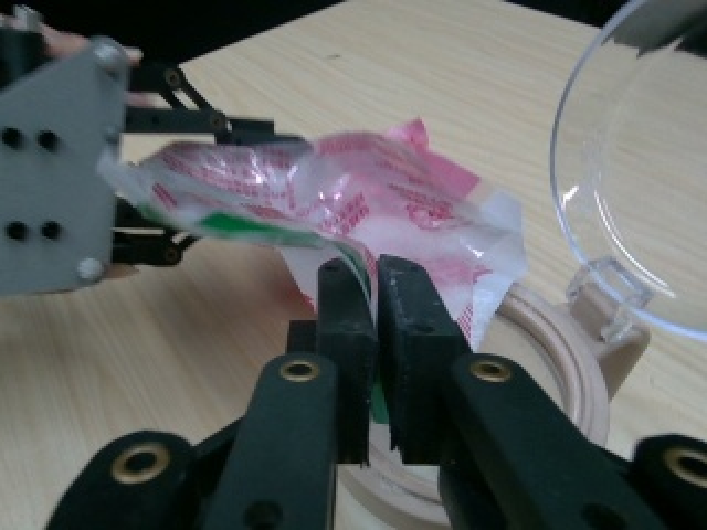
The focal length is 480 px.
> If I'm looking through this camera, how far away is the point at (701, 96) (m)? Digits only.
0.123
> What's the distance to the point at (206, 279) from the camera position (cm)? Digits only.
28.5
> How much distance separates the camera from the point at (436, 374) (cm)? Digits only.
7.7
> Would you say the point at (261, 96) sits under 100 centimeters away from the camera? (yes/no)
yes
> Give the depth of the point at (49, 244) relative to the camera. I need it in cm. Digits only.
10.9
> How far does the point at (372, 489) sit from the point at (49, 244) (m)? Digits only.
0.097
